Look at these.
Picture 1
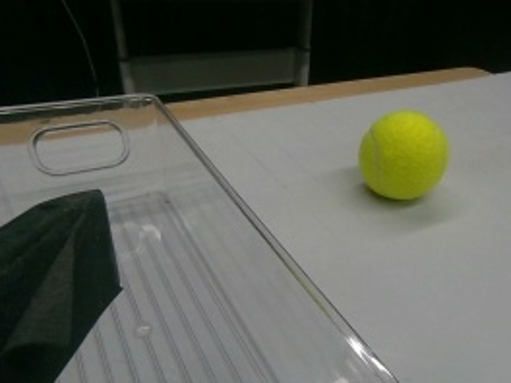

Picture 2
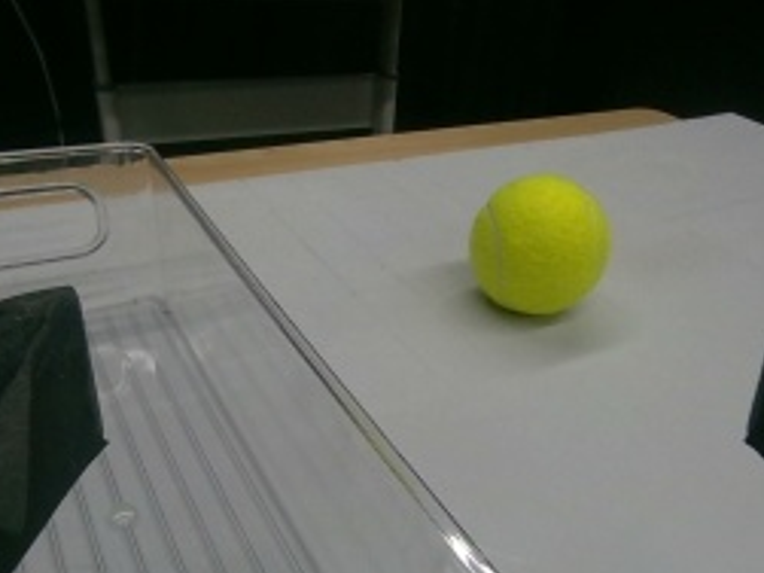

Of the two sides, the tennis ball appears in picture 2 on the right.
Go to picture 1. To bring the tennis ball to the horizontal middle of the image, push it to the left.
